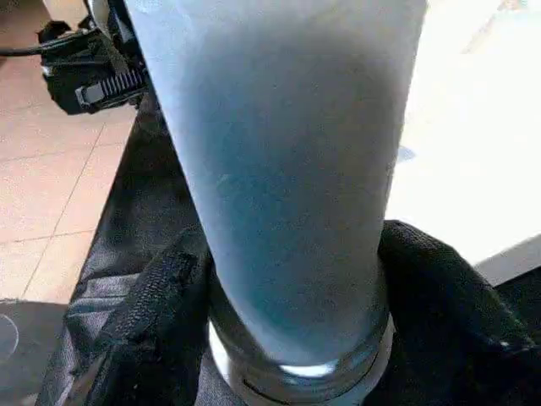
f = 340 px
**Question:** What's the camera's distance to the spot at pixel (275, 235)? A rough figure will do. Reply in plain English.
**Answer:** The camera sees the spot at pixel (275, 235) at a depth of 0.06 metres.

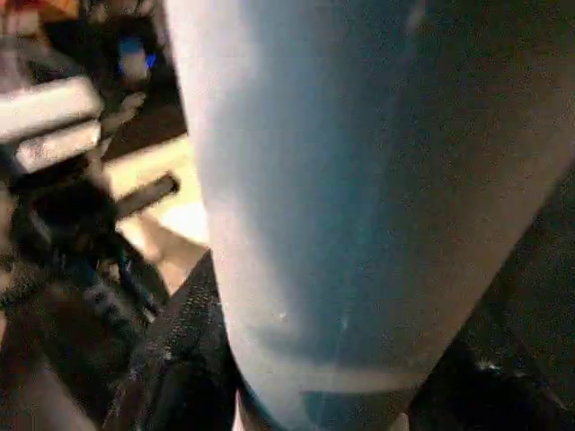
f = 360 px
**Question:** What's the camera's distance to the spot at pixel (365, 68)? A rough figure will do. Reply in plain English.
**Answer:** The camera sees the spot at pixel (365, 68) at a depth of 0.04 metres.

